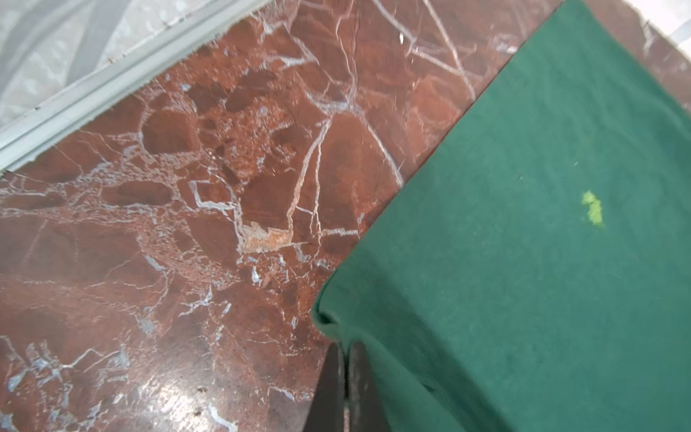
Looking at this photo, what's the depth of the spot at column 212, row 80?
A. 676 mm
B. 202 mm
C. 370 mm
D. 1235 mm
B

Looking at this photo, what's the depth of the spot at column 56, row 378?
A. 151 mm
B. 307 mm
A

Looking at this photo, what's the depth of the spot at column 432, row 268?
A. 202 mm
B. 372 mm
A

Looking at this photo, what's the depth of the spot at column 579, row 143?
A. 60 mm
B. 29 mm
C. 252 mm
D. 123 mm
C

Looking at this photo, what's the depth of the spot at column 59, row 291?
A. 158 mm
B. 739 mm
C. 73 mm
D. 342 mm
A

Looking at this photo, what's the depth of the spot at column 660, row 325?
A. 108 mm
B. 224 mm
B

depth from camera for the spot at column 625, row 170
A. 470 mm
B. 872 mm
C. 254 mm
C

